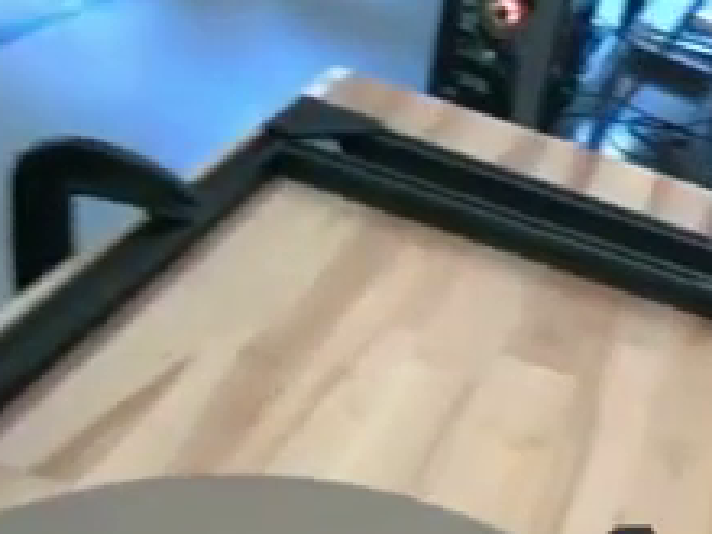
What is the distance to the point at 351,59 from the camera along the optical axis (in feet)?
9.83

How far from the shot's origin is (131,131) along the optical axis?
247.7 cm

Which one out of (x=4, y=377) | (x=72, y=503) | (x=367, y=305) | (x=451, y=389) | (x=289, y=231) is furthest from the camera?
(x=289, y=231)

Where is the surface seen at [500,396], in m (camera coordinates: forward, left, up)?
(0.548, -0.075, -0.067)

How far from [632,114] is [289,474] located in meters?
2.40

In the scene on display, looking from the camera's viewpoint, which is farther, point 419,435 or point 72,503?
point 419,435

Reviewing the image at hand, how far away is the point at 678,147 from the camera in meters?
2.59

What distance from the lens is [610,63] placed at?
2843 millimetres

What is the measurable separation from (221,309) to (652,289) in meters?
0.26

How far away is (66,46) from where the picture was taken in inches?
109.42

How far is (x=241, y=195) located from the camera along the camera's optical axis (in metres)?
0.67

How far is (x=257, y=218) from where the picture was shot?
668 millimetres

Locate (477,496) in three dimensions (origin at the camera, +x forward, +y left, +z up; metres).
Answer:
(0.484, -0.055, -0.106)

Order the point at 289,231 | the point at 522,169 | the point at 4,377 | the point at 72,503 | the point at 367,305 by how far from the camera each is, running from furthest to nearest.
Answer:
the point at 522,169, the point at 289,231, the point at 367,305, the point at 4,377, the point at 72,503

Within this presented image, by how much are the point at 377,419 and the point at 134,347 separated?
0.12m

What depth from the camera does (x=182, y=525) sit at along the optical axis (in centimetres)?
45.3

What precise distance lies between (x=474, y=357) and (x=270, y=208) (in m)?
0.17

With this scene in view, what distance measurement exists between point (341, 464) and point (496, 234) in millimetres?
235

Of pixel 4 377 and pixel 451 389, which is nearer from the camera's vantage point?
pixel 4 377

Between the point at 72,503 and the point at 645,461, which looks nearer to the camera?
the point at 72,503

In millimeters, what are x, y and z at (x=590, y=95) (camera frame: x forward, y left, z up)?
(2696, -597, 442)

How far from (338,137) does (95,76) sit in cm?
204.7

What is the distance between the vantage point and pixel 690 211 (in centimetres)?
73.9
